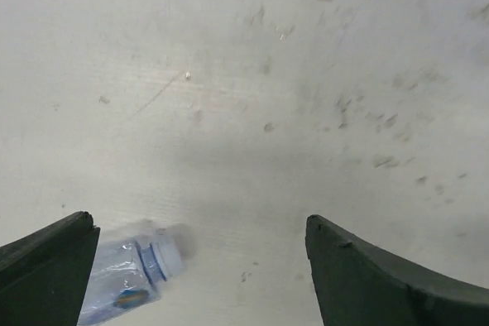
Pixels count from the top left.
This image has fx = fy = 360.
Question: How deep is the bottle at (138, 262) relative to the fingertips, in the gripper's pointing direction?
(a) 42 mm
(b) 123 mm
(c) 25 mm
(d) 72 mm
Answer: (a) 42 mm

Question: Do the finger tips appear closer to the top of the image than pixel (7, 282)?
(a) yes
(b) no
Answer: (a) yes

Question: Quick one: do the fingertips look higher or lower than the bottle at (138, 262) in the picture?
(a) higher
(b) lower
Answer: (a) higher

